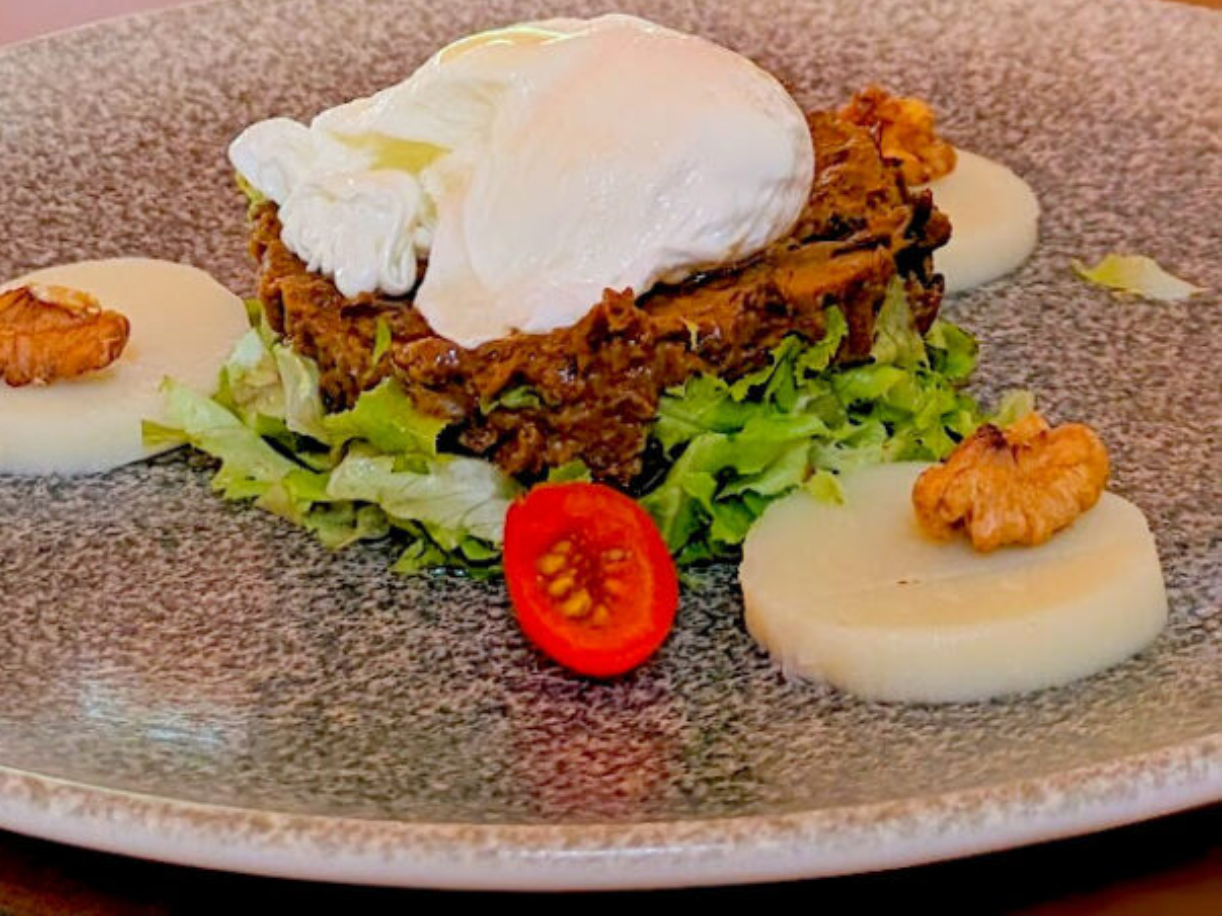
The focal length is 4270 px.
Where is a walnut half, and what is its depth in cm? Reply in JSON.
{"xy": [19, 329], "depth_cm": 59.5}
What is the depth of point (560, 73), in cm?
59.7
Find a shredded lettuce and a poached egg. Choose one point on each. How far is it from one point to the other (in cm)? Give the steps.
Shredded lettuce: at (677, 477), depth ~ 55.9 cm
Poached egg: at (538, 173), depth ~ 58.0 cm
Difference in the image plane ~ 4.2 cm
Depth difference = 58.0 - 55.9 = 2.1 cm
Total distance = sqrt(difference in the image plane**2 + depth difference**2) = sqrt(4.2**2 + 2.1**2) = 4.7 cm
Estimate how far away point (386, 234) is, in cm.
58.3
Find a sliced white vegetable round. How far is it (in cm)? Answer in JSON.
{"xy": [945, 594], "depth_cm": 52.6}
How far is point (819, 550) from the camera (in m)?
0.55
